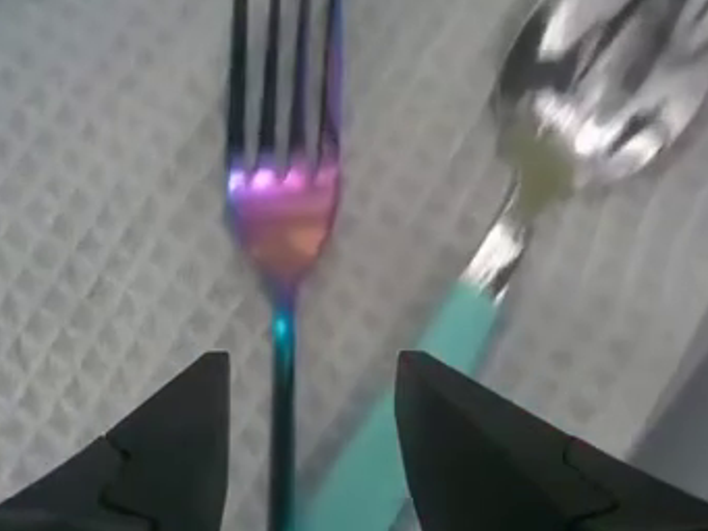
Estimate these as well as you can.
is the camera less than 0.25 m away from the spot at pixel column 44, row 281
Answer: Yes
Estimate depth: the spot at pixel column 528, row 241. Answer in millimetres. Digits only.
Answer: 146
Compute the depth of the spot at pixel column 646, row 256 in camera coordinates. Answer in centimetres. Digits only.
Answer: 14.9
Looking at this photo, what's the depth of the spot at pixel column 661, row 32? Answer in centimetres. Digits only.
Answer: 15.0
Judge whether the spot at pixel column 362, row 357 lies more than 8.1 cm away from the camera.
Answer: Yes
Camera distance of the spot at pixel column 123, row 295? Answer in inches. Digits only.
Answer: 5.4
